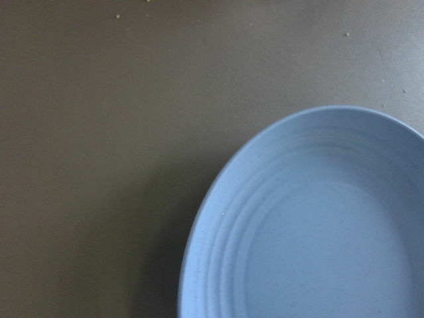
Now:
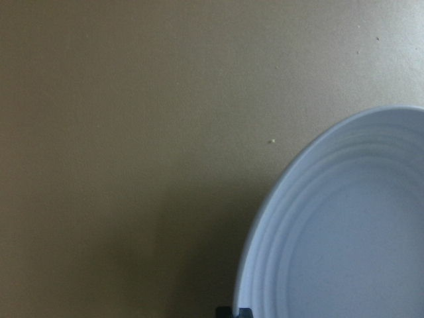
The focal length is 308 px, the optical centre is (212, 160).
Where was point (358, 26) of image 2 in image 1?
[384, 80]
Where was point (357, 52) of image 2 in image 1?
[383, 105]
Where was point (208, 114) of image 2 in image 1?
hidden
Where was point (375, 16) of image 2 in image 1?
[401, 68]
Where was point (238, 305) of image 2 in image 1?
out of view
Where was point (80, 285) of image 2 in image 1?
out of view
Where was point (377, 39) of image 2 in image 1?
[405, 91]
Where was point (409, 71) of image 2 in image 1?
out of view
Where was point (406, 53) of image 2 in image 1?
out of view
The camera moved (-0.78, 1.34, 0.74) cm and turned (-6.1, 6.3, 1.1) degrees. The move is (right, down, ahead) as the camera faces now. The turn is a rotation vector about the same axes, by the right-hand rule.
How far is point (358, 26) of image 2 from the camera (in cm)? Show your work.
In image 1: (384, 80)
Lens distortion: small
Without the rotation = (384, 80) rotated by (6.1, -6.3, -1.1) degrees = (345, 46)
Disparity in y = 46 − 26 = 20 px
Pixels from centre = 46 − 160 = -114 px
Depth = (focal length × move down − pixels from centre × move ahead) ÷ disparity = (308 × 1.34 − (-114) × 0.74) ÷ 20 = (412.72 − (-84.36)) ÷ 20 = 497.08 ÷ 20 = 24.9 cm
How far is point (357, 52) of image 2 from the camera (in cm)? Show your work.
In image 1: (383, 105)
Lens distortion: small
Without the rotation = (383, 105) rotated by (6.1, -6.3, -1.1) degrees = (343, 71)
Disparity in y = 71 − 52 = 19 px
Pixels from centre = 71 − 160 = -89 px
Depth = (focal length × move down − pixels from centre × move ahead) ÷ disparity = (308 × 1.34 − (-89) × 0.74) ÷ 19 = (412.72 − (-65.86)) ÷ 19 = 478.58 ÷ 19 = 25.2 cm
